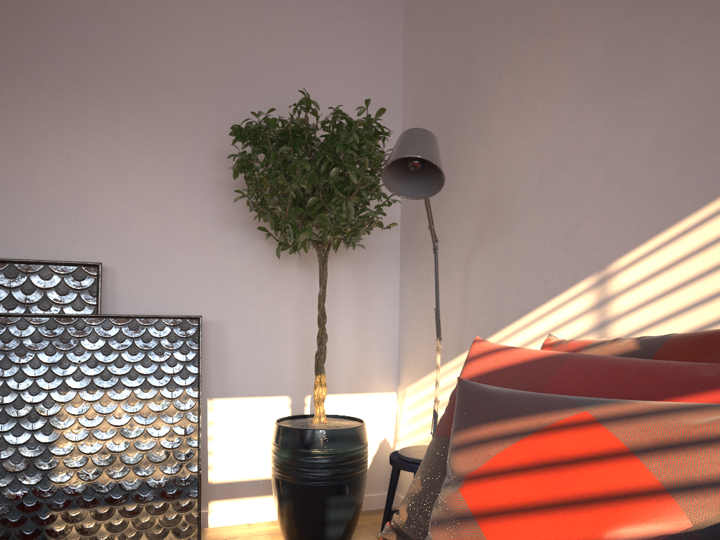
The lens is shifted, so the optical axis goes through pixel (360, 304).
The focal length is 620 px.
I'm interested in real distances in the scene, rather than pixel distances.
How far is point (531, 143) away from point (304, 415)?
1.61m

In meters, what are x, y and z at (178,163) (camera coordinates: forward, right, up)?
(2.96, -0.86, 0.67)

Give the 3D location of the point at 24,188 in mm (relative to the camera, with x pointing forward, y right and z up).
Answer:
(2718, -1462, 504)

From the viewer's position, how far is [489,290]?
2573mm

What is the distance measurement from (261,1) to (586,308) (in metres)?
2.24

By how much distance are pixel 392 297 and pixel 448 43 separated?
129 centimetres

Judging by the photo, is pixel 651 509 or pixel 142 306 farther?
pixel 142 306

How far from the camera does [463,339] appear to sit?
2.75m

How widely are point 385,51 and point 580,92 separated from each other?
1.55 meters

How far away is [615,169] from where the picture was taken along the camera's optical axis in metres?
1.94

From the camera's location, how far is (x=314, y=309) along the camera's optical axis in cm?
320

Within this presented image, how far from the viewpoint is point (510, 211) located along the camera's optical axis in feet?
8.04

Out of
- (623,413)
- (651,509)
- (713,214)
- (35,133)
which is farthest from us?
(35,133)

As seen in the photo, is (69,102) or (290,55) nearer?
(69,102)

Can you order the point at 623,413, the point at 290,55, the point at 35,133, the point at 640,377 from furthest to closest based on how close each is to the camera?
the point at 290,55, the point at 35,133, the point at 640,377, the point at 623,413

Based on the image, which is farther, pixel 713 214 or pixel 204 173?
pixel 204 173

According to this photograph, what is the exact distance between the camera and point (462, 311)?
2772 millimetres

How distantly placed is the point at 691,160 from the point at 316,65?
81.9 inches

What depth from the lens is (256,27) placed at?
3.11m

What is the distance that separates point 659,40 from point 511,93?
720mm

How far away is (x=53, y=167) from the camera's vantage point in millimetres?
2759

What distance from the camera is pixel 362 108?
2.66 metres

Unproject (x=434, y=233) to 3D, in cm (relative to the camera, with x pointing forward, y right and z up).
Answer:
(236, 28, 27)
